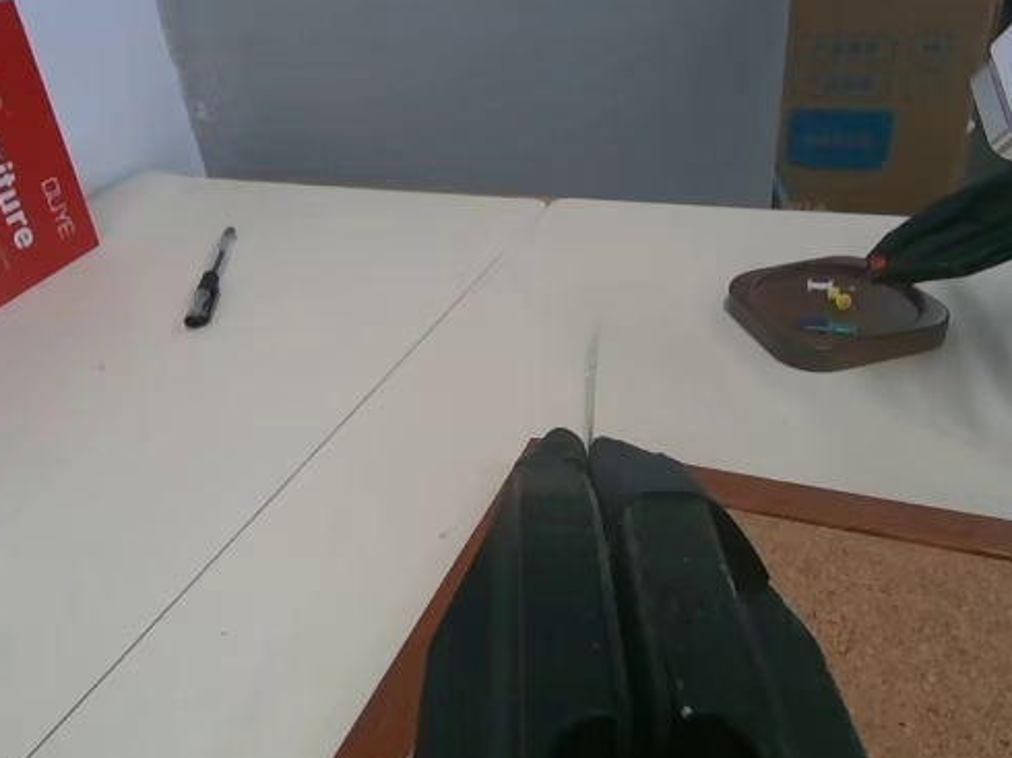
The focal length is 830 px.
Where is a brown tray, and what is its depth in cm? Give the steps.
Position in the image: (901, 321)
Edge pixels: (743, 327), (933, 298)
Apparent size = sqrt((933 - 743)^2 + (327 - 298)^2) = 192 px
Physical size ≈ 9.3 cm
Depth = focal length * physical size / apparent size = 830 * 9.3 / 192 = 40.2 cm
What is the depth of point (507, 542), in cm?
7.2
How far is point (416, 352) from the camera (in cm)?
43.8
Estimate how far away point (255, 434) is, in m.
0.39
